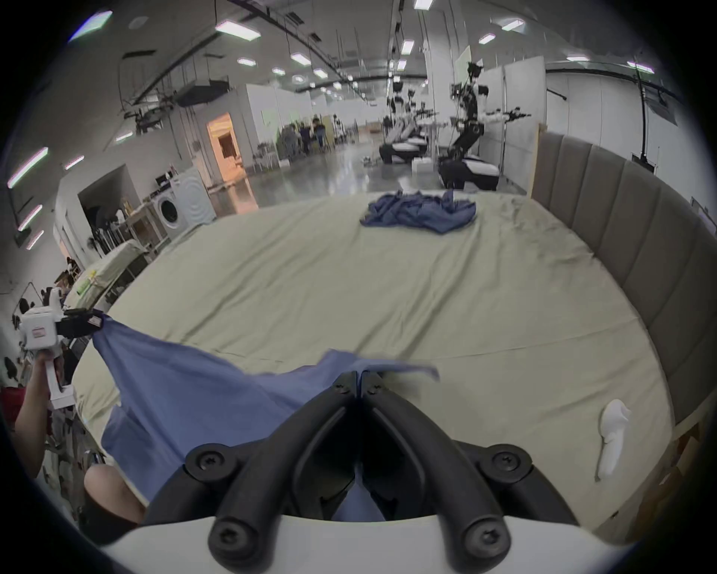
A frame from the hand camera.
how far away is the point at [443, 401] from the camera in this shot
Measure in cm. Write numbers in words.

twenty-five centimetres

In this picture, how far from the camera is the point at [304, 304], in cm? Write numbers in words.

forty-two centimetres

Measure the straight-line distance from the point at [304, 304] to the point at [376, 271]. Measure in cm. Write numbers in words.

seventeen centimetres

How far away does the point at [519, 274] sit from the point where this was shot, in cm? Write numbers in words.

forty centimetres

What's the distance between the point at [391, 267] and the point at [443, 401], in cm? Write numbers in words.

thirty centimetres

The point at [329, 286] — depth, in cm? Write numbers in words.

forty-five centimetres

